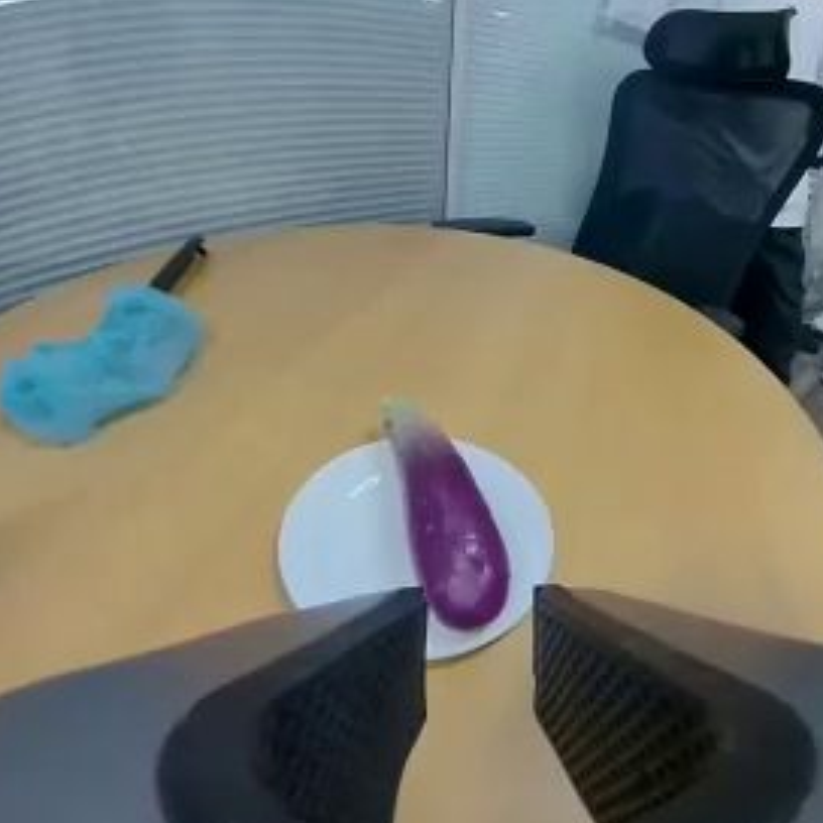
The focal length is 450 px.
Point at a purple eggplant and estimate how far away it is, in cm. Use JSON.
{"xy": [452, 524], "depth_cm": 20.8}
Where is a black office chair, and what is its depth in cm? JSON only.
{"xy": [703, 177], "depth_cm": 80.3}
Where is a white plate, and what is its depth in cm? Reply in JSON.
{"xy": [322, 549], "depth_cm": 23.3}
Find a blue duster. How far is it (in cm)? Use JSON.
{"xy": [98, 364], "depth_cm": 32.3}
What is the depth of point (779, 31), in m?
0.62
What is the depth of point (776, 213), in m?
0.69
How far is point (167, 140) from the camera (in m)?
0.63
